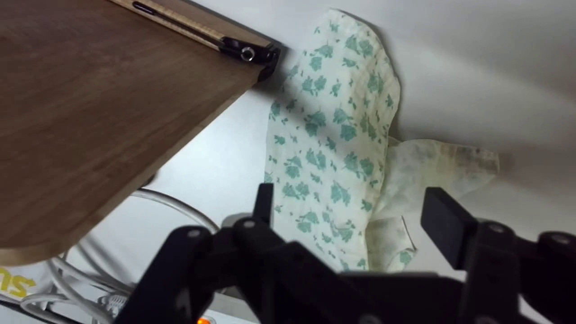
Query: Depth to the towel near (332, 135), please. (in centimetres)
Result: 31.5 centimetres
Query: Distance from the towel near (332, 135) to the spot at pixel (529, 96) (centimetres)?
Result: 18.9 centimetres
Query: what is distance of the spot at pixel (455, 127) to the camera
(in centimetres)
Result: 32.5 centimetres
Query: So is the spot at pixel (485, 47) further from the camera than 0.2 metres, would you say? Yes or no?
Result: yes
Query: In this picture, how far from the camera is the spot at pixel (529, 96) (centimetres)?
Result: 31.1 centimetres
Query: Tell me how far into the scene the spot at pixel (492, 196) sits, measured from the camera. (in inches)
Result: 13.3 inches
